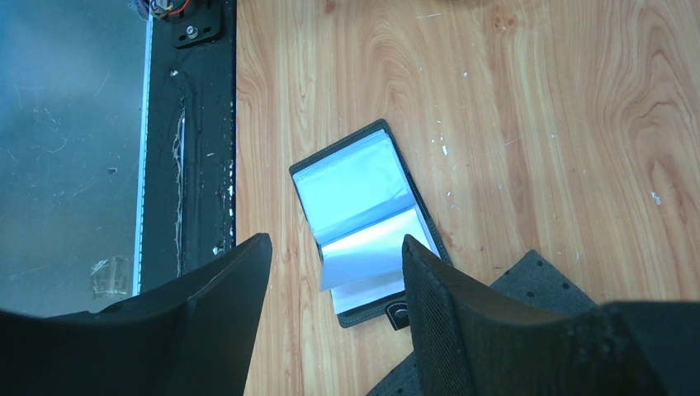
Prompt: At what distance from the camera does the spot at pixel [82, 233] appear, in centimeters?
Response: About 42.5 cm.

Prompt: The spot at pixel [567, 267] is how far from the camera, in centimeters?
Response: About 26.2 cm.

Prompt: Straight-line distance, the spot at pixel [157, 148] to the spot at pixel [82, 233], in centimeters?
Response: About 14.4 cm.

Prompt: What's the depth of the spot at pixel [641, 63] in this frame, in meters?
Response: About 0.268 m.

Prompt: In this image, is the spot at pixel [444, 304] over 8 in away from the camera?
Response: No.

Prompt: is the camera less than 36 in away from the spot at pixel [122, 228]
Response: Yes.

